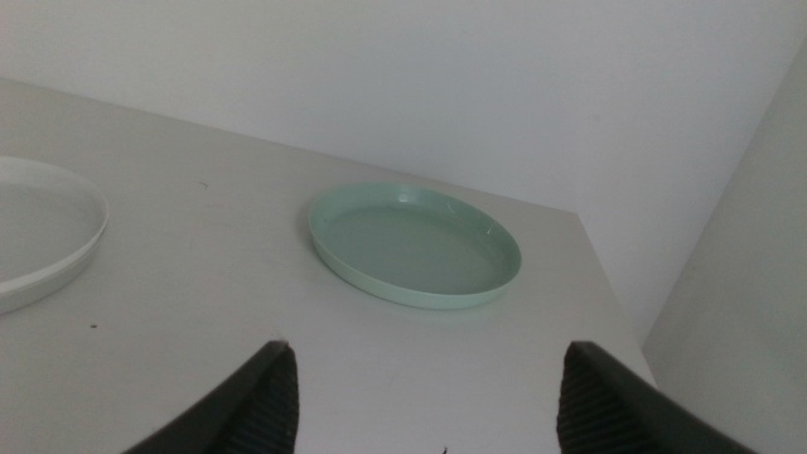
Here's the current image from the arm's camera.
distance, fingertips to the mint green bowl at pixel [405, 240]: 39.5 centimeters
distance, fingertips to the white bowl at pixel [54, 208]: 41.3 centimeters
